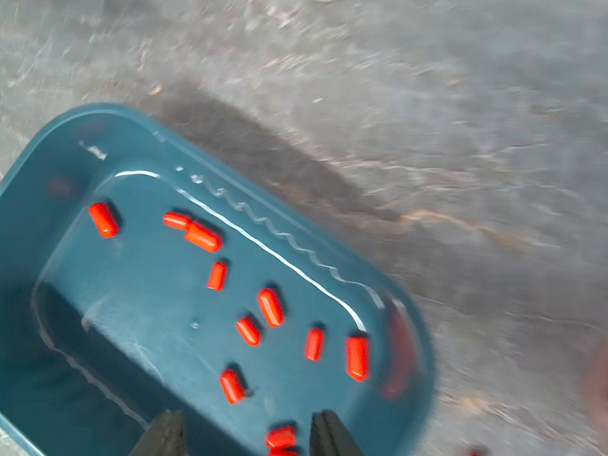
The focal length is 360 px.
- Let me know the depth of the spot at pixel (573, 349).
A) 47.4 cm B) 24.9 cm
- B)
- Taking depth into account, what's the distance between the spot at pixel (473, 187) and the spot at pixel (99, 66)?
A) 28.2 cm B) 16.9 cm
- A)
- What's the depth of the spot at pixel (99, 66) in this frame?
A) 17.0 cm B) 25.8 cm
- B)
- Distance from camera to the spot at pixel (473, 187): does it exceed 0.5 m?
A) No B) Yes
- A)
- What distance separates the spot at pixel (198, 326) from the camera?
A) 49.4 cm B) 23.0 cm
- B)
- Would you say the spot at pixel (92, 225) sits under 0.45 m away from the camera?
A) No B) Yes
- B)
